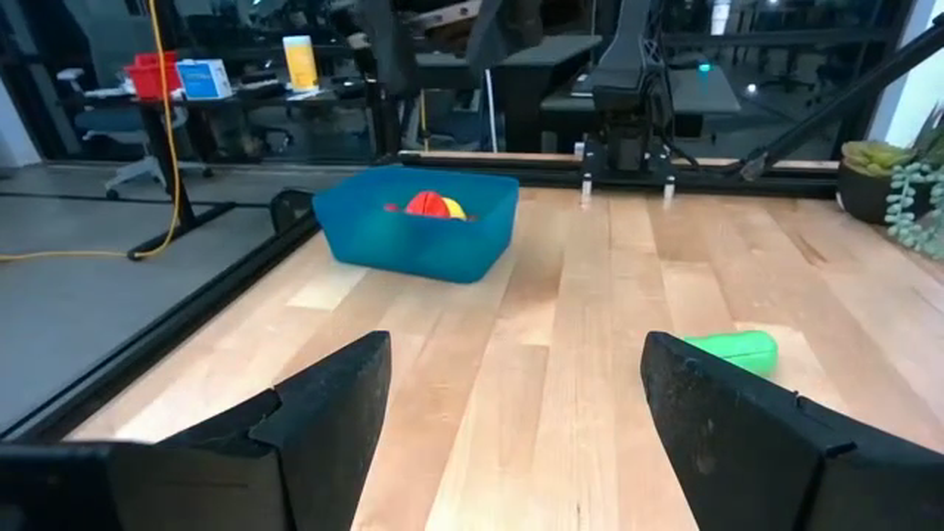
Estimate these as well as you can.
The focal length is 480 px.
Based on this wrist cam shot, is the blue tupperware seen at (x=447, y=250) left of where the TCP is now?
Yes.

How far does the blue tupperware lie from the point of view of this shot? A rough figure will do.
43cm.

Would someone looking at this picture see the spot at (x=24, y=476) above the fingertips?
No.

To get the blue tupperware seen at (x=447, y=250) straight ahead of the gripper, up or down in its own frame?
Down.

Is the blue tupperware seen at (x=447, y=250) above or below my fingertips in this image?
Above.

